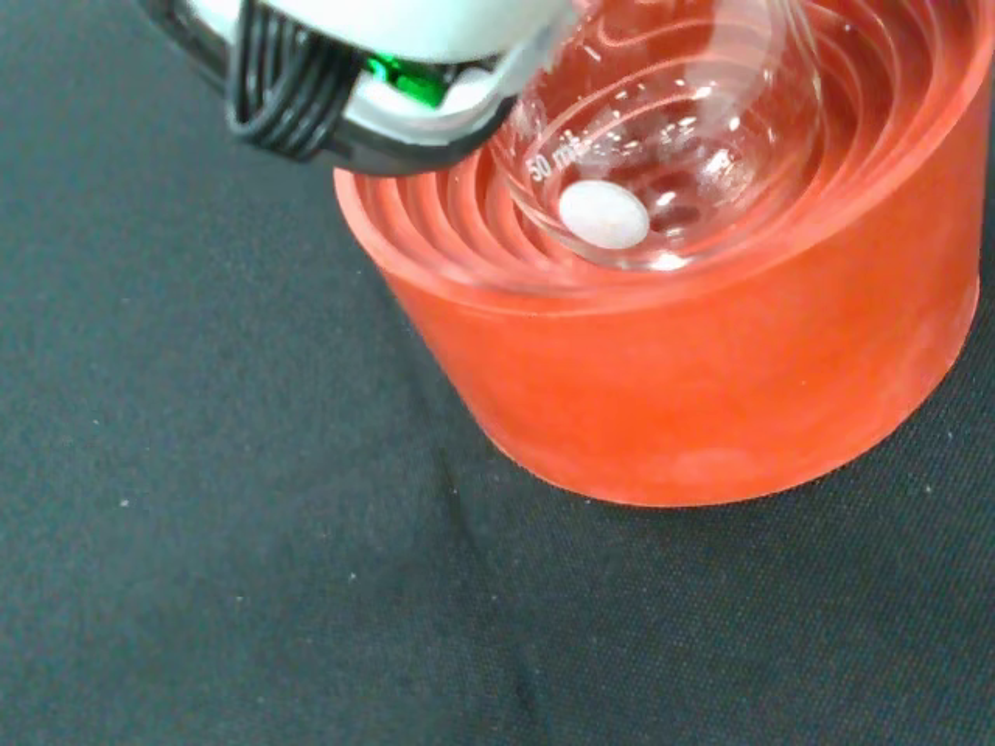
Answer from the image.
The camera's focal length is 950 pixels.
Please state where the small white pellet is relative to the camera as three numbers (x, y, z) in centimeters, using axes x right, y down, z forward.

(1.5, -2.4, 14.0)

In the camera's frame, with x right, y down, z forward, what is the (x, y, z) position of the round-bottom flask in centimeters?

(2.5, -3.4, 14.0)

